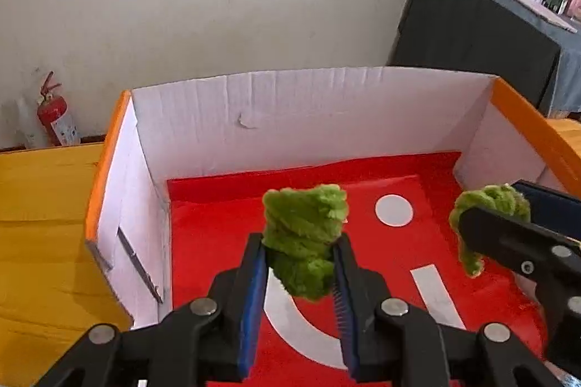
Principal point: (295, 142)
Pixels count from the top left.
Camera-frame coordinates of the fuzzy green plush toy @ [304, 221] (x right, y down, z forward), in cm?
(0.2, 2.0, 10.5)

